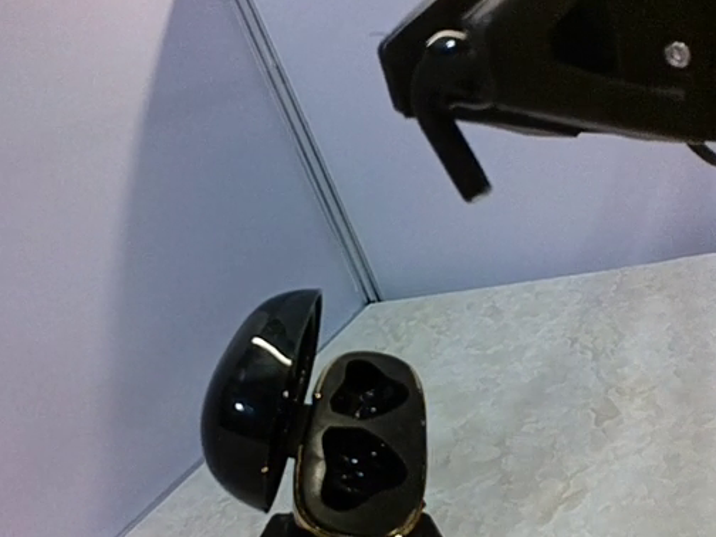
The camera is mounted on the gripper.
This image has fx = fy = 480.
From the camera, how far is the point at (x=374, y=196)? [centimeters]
about 94.3 cm
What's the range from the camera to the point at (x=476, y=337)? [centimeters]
about 66.9 cm
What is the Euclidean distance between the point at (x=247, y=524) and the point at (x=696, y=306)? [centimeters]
about 58.5 cm
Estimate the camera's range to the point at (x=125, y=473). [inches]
about 22.5 in
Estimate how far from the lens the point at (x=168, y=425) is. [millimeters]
about 640 mm
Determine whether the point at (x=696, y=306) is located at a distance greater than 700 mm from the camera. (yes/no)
no
